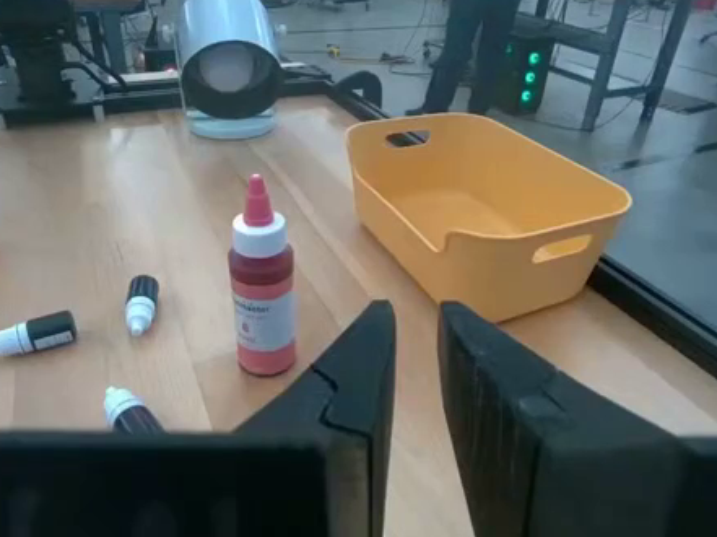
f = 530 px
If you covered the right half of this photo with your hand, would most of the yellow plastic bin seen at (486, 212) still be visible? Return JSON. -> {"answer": "no"}
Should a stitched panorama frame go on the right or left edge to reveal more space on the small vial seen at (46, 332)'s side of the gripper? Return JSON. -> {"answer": "left"}
